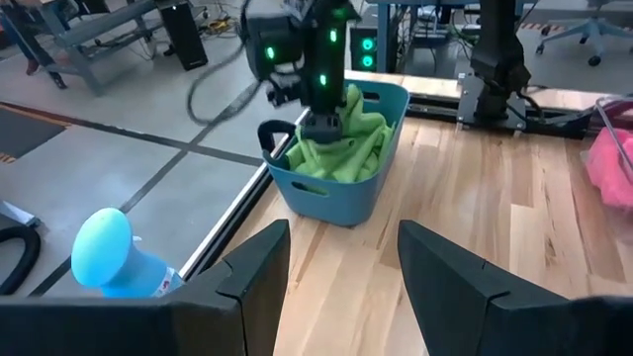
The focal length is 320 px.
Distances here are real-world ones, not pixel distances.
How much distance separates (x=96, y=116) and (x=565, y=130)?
313.2 cm

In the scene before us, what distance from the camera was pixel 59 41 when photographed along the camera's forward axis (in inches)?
108.42

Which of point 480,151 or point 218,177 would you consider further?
point 218,177

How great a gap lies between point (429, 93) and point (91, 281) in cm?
74.8

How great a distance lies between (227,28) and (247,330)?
4.363 metres

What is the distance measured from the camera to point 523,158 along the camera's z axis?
1.931 feet

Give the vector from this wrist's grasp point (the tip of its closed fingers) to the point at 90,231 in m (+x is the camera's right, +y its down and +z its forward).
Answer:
(-0.187, 0.021, 0.136)

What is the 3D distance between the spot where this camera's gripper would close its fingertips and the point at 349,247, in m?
0.396

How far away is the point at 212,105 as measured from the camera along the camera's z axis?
2607 millimetres

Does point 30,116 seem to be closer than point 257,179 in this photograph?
No

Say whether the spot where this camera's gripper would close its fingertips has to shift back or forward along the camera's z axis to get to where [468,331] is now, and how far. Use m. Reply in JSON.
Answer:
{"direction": "back", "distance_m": 0.042}

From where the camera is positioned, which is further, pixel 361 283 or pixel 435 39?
pixel 435 39

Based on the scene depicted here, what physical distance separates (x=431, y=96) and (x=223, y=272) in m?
0.758

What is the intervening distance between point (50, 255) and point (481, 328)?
214.4cm

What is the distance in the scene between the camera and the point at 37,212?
1887mm

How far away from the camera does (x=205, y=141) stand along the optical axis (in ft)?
7.315

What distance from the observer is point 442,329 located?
0.078 metres

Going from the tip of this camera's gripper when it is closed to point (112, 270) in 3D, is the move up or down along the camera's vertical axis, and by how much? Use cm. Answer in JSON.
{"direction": "down", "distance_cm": 4.7}

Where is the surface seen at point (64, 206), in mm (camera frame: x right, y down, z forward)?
(-1519, 152, 1895)

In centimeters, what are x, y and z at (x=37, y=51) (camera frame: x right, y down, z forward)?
(-267.4, -122.5, 301.2)

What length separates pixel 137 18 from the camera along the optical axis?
3.425m

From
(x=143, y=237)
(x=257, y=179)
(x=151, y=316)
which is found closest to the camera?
(x=151, y=316)

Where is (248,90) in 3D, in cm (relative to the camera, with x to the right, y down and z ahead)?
(-59.8, -77.2, 273.6)

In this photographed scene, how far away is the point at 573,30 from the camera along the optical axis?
2.563m

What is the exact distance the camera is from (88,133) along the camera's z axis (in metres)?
2.482

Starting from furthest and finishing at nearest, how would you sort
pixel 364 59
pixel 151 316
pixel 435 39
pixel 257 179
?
pixel 435 39 → pixel 364 59 → pixel 257 179 → pixel 151 316

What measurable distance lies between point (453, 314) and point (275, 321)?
4.5 cm
